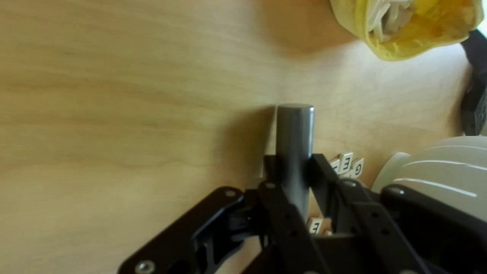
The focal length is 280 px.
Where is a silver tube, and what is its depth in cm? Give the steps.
Position in the image: (295, 113)
Endpoints: (277, 161), (306, 162)
Size in the image = √((306 - 277)² + (162 - 161)²) = 29 px
Real size ≈ 1.6 cm
Distance from the camera = focal length × real size / size in the image = 280 × 1.6 / 29 = 15.4 cm
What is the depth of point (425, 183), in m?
0.264
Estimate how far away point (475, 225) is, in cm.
9.9
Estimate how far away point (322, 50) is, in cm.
18.4
